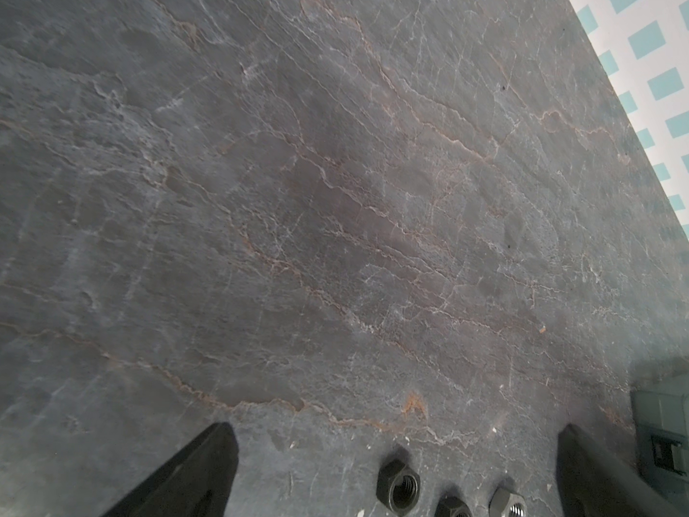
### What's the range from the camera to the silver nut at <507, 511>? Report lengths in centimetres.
Around 19.6 cm

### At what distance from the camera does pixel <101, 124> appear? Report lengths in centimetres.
Around 14.7 cm

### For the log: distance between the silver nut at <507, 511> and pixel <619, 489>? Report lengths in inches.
Around 7.0 in

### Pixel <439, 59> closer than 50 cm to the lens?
Yep

